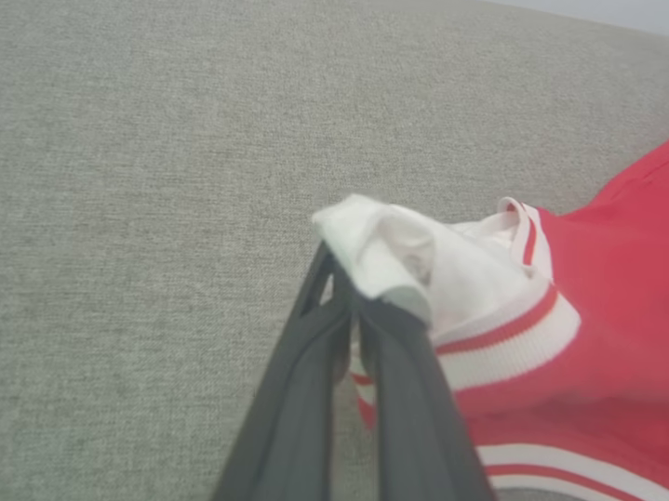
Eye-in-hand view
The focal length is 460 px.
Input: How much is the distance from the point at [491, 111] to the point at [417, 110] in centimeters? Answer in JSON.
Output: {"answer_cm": 5.1}
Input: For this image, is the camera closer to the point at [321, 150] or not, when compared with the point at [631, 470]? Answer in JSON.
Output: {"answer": false}
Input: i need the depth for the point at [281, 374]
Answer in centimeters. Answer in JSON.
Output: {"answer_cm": 7.0}
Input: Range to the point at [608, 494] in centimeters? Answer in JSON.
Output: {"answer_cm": 16.8}
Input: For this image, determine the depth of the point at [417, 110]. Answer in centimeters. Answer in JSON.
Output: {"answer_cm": 26.6}
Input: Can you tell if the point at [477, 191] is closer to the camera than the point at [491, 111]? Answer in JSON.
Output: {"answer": true}
